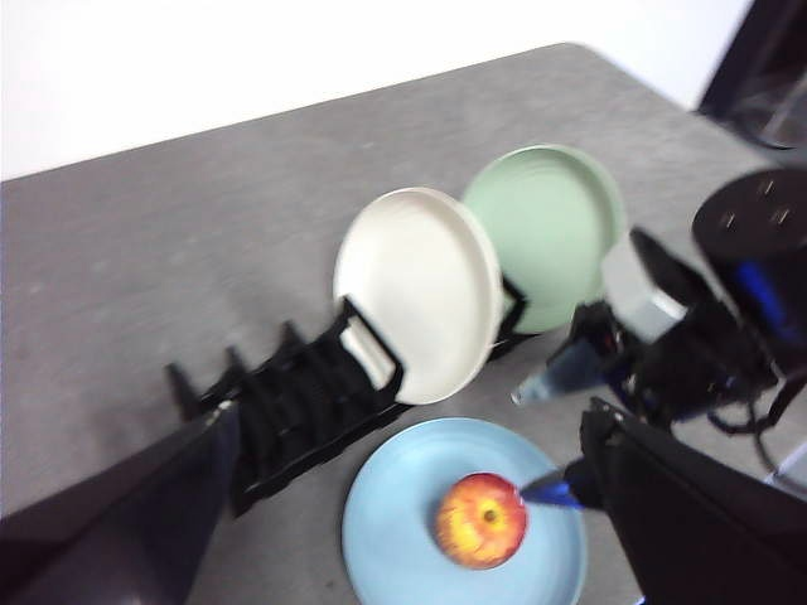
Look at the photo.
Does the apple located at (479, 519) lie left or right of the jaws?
Right, judging by the image.
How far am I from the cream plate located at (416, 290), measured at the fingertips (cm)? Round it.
I estimate 44 cm.
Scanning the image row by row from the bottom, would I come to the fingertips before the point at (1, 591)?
No.
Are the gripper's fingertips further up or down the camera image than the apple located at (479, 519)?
The gripper's fingertips are further up in the camera image.
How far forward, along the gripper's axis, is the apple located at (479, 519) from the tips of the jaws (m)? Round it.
0.25 m along the approach axis.
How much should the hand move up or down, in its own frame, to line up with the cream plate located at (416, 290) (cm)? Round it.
It's 11 cm down.
